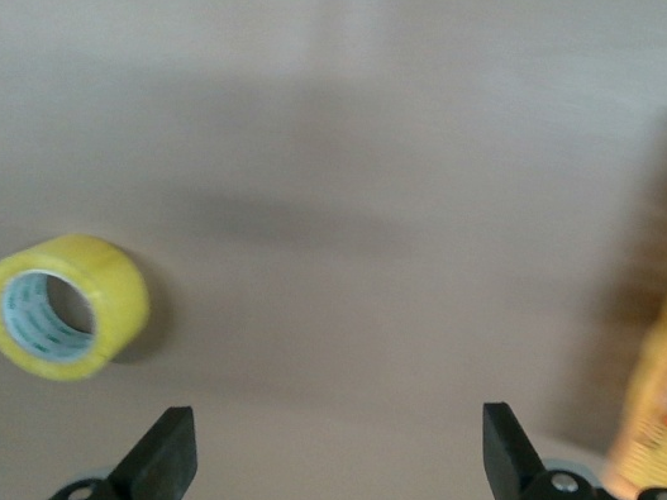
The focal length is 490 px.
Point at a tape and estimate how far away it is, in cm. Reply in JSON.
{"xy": [23, 323], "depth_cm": 36.2}
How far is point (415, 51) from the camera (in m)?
0.346
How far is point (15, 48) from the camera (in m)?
0.366
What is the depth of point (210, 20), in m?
0.351
